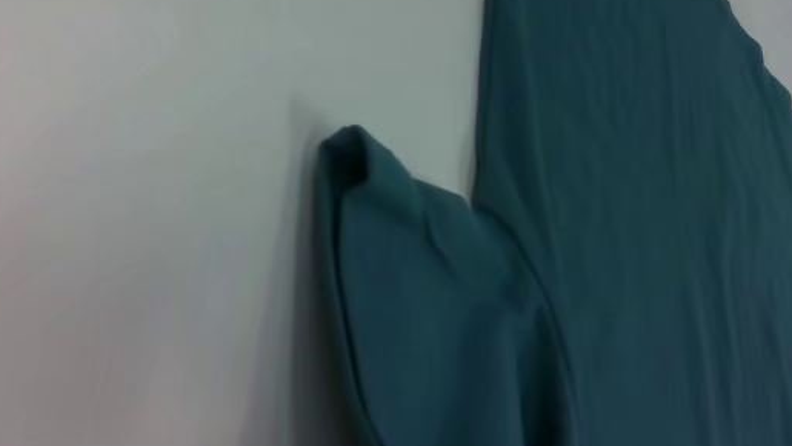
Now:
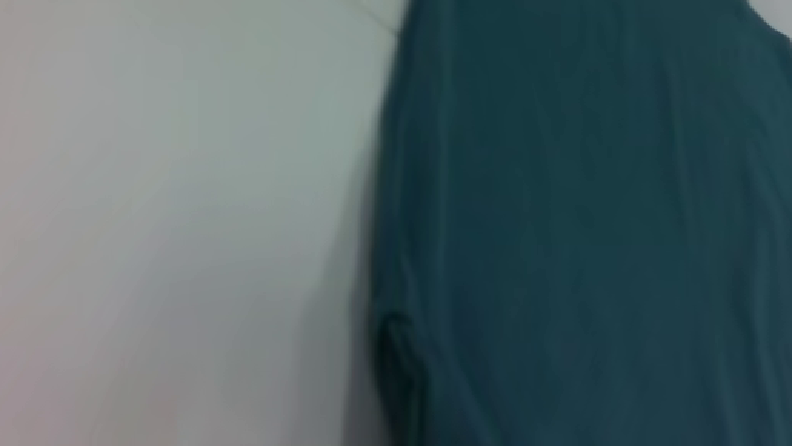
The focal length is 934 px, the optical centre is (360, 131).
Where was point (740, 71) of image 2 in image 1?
[722, 66]
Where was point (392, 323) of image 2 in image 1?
[485, 205]
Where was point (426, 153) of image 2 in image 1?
[507, 80]
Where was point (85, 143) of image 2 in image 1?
[294, 20]
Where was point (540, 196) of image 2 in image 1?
[581, 133]
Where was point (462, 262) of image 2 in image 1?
[531, 171]
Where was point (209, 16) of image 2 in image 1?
out of view
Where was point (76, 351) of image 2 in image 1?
[295, 172]
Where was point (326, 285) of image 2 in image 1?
[442, 166]
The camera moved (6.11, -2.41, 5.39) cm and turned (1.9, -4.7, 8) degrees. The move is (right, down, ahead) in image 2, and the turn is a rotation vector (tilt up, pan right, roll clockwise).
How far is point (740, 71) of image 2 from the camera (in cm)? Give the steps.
Match in image 1: (722, 66)
Lens distortion: small
Without the rotation = (722, 66) rotated by (-1.9, 4.7, -8) degrees = (801, 38)
Parallax in x = 801 - 740 = 61 px
Pixels from centre = 801 - 360 = 441 px
Depth = (focal length × move right - pixels from centre × move ahead) / parallax = (934 × 6.11 - 441 × 5.39) / 61 = (5706.74 - 2376.99) / 61 = 3329.75 / 61 = 54.6 cm
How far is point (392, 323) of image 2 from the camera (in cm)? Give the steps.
Match in image 1: (485, 205)
Lens distortion: small
Without the rotation = (485, 205) rotated by (-1.9, 4.7, -8) degrees = (576, 214)
Parallax in x = 576 - 392 = 184 px
Pixels from centre = 576 - 360 = 216 px
Depth = (focal length × move right - pixels from centre × move ahead) / parallax = (934 × 6.11 - 216 × 5.39) / 184 = (5706.74 - 1164.24) / 184 = 4542.5 / 184 = 24.7 cm
